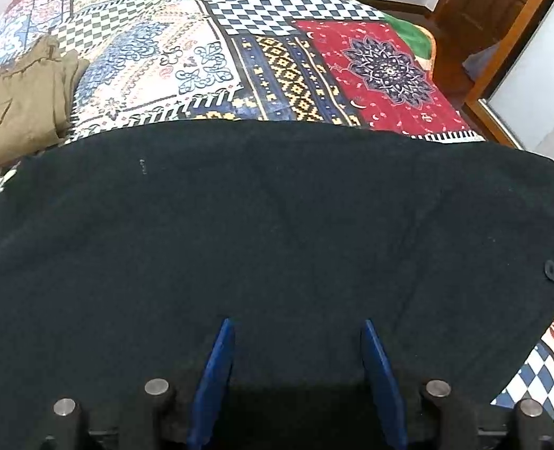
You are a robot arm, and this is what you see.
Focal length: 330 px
[INFO] farther-by the bed at <201, 45> vs the black pants at <244, 231>: 115 mm
[INFO] farther-by point <259, 112> vs point <43, 399>: 155 mm
[INFO] farther-by point <459, 10> vs point <447, 218>: 1370 mm
[INFO] farther-by point <122, 42> vs point <123, 141>: 111 mm
